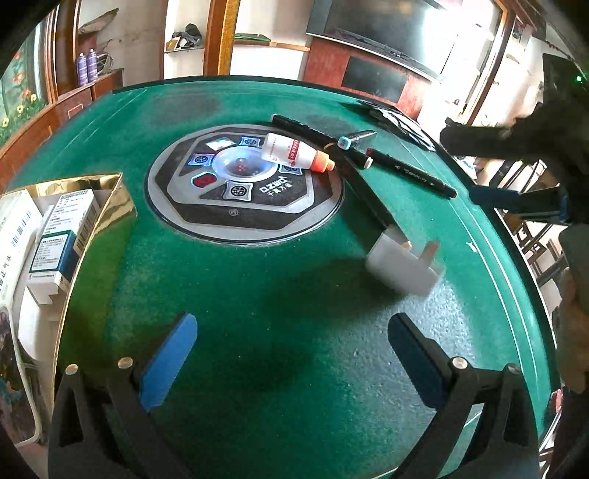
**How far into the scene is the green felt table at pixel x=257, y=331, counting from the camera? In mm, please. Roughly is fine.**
Estimated at 117 millimetres.

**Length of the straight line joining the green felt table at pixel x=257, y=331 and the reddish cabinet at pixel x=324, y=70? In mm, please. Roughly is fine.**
About 1643 millimetres.

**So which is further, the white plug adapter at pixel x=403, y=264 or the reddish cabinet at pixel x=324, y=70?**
The reddish cabinet lies farther out.

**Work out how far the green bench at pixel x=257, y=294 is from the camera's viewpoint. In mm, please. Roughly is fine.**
130 millimetres, roughly.

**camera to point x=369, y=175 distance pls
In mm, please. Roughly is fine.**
It's roughly 237 millimetres from the lens.

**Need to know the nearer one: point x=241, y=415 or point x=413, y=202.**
Point x=241, y=415, it seems.

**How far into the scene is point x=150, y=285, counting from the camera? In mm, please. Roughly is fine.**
117 millimetres from the camera.

